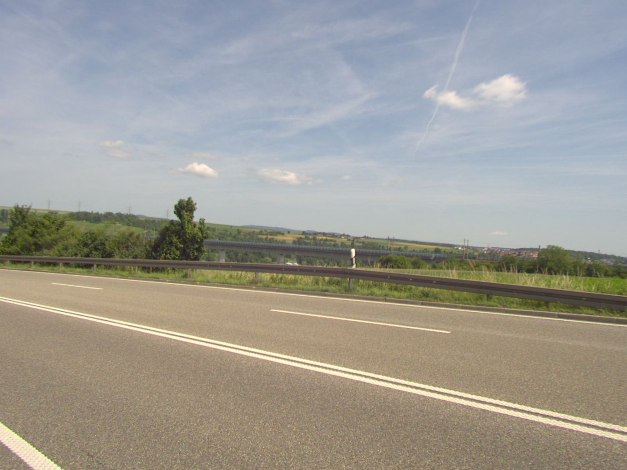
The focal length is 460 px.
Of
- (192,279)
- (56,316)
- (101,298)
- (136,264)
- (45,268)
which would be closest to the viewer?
(56,316)

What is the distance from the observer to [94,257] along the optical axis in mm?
27452

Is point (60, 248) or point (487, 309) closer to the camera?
point (487, 309)

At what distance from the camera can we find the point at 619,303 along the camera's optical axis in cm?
973

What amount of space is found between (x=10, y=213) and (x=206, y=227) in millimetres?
24909

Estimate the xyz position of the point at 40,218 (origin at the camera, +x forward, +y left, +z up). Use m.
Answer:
(34.49, 21.42, 1.27)

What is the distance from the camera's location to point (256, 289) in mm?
15339

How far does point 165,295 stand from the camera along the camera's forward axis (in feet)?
46.3

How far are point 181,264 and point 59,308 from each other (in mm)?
7950

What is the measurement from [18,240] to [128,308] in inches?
1112

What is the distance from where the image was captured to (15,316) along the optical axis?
9.32m

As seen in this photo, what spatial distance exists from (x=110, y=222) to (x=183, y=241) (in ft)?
30.7

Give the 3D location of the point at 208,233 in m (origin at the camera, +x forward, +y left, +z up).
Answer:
(22.79, 5.31, 0.05)

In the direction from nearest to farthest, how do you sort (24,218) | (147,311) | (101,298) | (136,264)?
(147,311), (101,298), (136,264), (24,218)

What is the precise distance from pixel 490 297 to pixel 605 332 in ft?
10.6

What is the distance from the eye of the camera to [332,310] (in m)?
10.5

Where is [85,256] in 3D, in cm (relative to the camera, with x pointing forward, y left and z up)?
(2833, 1466, -133)

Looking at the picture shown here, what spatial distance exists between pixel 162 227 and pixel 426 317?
18218mm

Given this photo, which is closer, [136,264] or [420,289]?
[420,289]

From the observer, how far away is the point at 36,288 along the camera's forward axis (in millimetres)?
16395

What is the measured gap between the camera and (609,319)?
366 inches

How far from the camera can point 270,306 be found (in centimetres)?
1133

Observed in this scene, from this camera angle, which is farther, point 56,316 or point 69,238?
point 69,238
